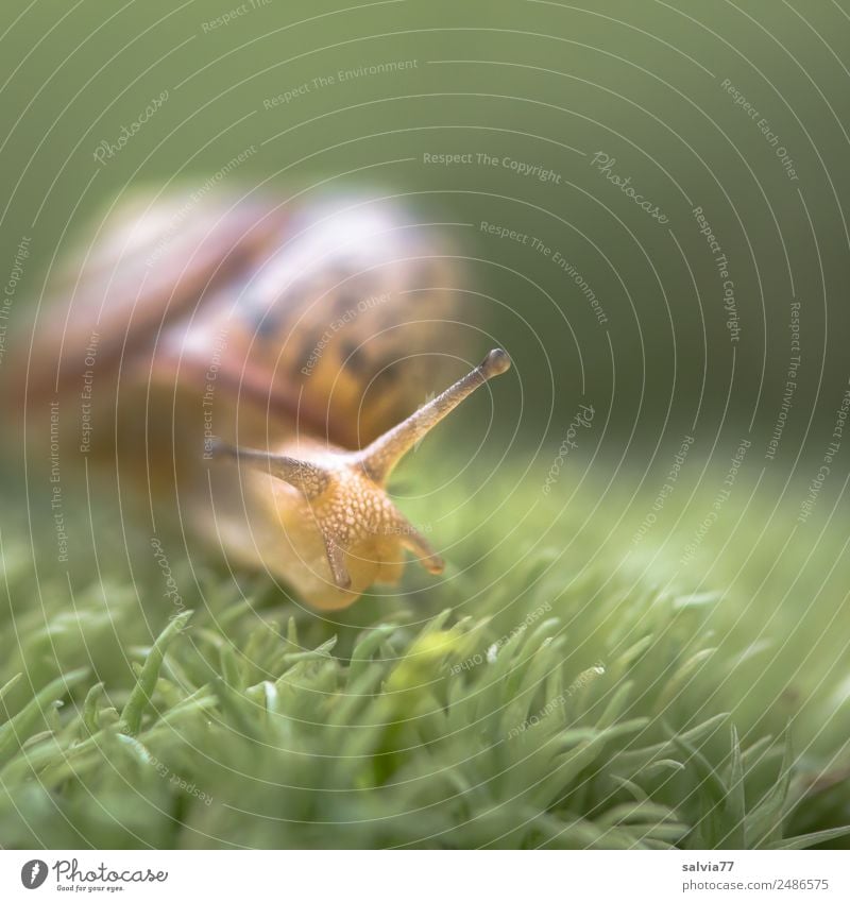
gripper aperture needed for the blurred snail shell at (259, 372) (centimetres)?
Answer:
1.6
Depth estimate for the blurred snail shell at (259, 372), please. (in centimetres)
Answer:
6.3
